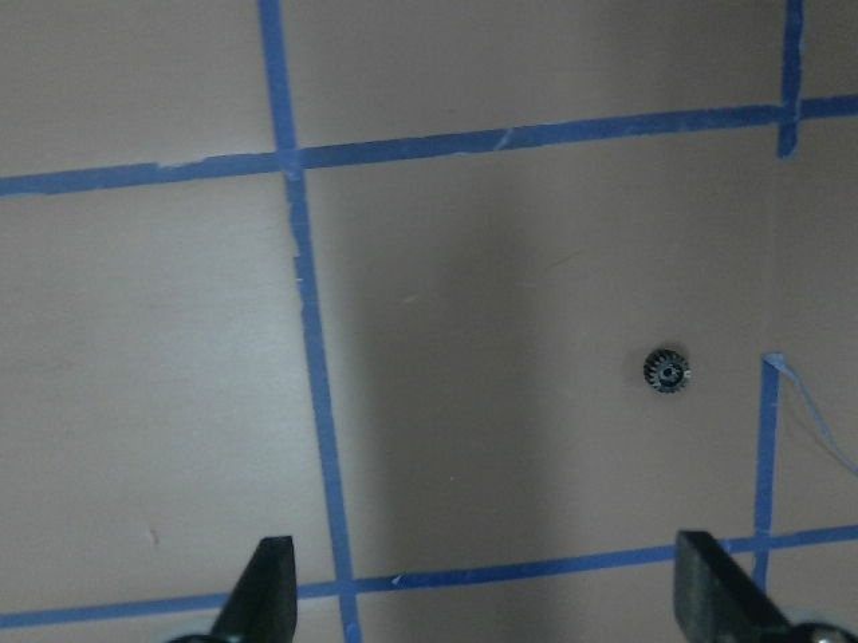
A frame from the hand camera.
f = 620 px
Depth reading at the small dark bearing gear seen at (665, 367)?
Answer:
33 cm
In this image, is the small dark bearing gear seen at (665, 367) narrower than 5 cm? Yes or no?
Answer:
Yes
